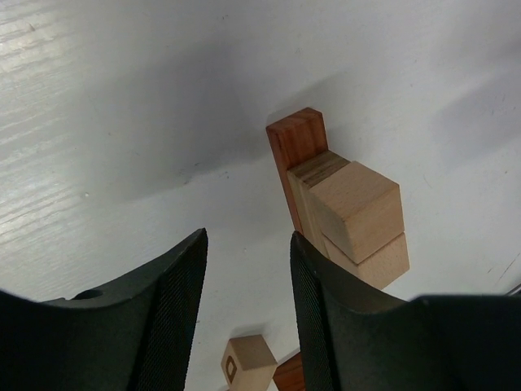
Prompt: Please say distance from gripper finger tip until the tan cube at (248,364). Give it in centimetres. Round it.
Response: 13

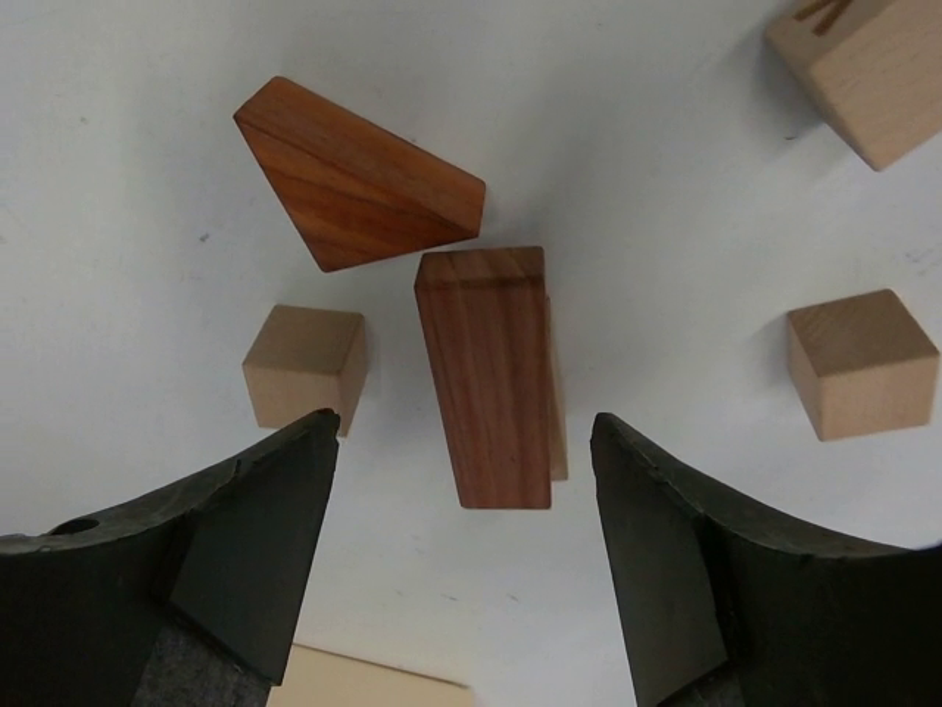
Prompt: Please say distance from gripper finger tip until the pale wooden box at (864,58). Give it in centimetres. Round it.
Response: 11

